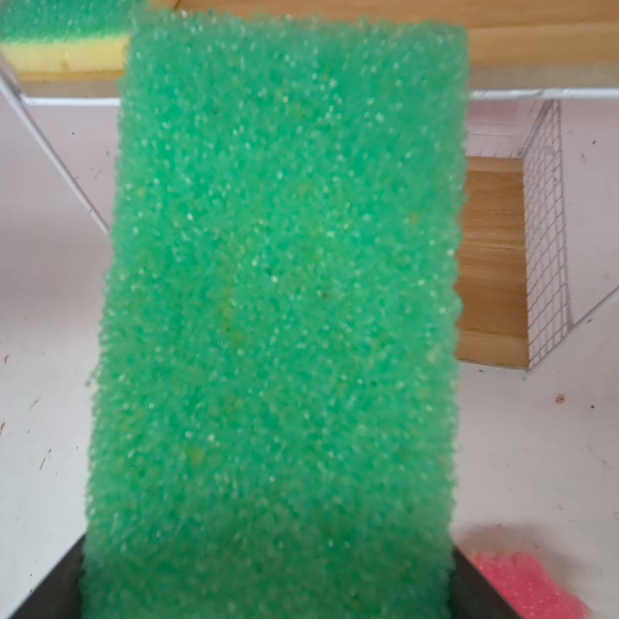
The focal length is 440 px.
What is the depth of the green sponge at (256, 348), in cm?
8.2
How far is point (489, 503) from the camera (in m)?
0.314
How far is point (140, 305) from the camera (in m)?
0.083
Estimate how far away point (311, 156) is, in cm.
8.4
